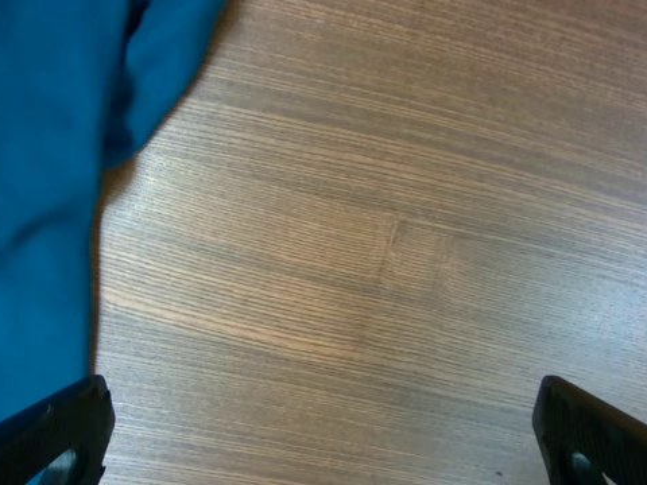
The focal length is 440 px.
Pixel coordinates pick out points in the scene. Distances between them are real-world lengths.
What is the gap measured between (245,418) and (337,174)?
163mm

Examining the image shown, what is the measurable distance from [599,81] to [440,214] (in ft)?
0.424

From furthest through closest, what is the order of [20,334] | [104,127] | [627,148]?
1. [627,148]
2. [20,334]
3. [104,127]

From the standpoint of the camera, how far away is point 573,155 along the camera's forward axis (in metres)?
0.272

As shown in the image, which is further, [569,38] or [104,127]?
[569,38]

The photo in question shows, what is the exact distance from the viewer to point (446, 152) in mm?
267

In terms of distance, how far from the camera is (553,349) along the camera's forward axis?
28.5 centimetres

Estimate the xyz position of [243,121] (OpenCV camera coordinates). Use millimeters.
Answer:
(-47, -71, 257)

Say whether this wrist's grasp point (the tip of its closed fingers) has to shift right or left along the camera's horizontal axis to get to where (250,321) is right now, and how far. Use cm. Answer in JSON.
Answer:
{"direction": "left", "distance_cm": 4.5}

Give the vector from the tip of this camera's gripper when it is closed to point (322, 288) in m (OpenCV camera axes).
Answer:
(0.000, -0.005, 0.176)

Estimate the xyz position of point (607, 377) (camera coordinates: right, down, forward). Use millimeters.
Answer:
(191, 91, 290)

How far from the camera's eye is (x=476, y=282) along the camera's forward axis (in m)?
0.277

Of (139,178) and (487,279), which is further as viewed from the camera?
(487,279)

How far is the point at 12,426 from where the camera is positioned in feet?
0.228

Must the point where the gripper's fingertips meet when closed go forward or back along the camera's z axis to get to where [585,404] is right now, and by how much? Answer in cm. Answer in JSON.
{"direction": "back", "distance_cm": 1.7}

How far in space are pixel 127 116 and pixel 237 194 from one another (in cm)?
7.3

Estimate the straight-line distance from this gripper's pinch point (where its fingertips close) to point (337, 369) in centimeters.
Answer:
18.8

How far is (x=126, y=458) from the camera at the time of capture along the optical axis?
0.274 m

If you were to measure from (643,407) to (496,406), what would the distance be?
0.346 feet

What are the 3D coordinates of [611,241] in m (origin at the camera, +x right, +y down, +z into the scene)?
(0.187, 0.000, 0.280)

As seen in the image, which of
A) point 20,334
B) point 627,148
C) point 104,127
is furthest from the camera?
point 627,148

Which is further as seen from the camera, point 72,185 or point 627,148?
point 627,148

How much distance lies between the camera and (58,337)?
25.4 centimetres

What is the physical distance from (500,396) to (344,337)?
113 mm

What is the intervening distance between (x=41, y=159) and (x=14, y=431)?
19.4 cm

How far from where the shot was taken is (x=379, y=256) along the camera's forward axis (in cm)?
27.1

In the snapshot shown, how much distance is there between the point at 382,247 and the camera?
0.270 metres
